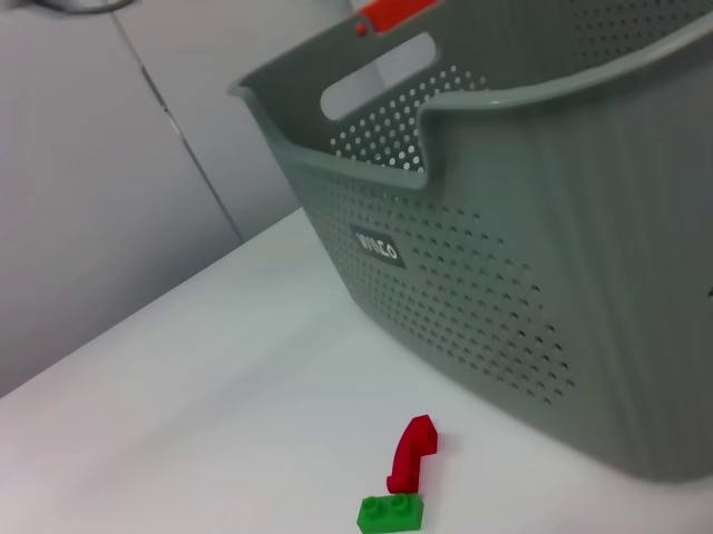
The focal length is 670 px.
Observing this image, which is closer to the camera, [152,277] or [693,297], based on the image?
[693,297]

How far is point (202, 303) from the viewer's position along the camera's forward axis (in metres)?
0.69

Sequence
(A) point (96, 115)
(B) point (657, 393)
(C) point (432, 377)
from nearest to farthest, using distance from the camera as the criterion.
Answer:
(B) point (657, 393)
(C) point (432, 377)
(A) point (96, 115)

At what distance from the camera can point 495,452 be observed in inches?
14.25

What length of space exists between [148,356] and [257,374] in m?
0.16

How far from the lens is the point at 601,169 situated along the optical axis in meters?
0.21

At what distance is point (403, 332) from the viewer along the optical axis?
1.432 ft

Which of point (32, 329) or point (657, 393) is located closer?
point (657, 393)

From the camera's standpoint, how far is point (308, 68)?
51.0 centimetres

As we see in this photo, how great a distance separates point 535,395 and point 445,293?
66 millimetres

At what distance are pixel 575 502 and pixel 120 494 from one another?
0.31 meters

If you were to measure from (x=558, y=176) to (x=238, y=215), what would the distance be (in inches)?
26.19

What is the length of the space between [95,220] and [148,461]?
388 mm

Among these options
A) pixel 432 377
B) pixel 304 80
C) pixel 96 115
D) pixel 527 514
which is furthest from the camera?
pixel 96 115

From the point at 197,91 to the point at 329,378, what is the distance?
45.1 cm

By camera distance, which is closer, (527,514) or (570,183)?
(570,183)

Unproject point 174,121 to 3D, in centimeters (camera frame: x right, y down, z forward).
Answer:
(-21.9, -17.2, 78.8)

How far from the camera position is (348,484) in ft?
1.27

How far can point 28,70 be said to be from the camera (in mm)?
719

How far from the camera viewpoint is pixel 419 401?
1.380 ft

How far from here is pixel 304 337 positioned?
54.3cm

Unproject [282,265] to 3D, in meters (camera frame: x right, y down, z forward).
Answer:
(-0.082, -0.004, 0.682)

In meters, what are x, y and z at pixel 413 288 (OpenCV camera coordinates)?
(0.028, 0.011, 0.375)
